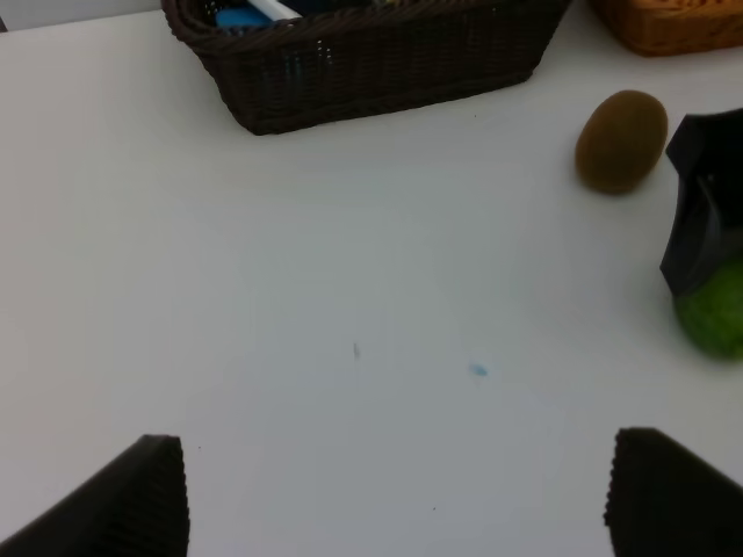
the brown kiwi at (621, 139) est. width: 2.1 inches
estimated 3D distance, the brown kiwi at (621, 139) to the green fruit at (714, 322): 5.6 inches
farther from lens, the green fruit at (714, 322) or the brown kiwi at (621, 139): the brown kiwi
